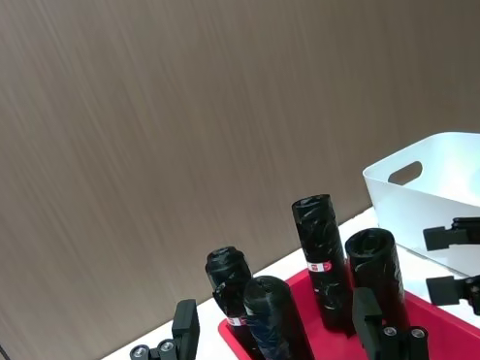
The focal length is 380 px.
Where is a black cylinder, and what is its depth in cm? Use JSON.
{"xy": [273, 319], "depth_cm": 29.5}
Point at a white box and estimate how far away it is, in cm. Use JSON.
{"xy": [474, 176], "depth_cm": 63.0}
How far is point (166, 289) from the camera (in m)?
0.574
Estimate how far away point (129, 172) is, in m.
0.520
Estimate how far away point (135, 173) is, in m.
0.524
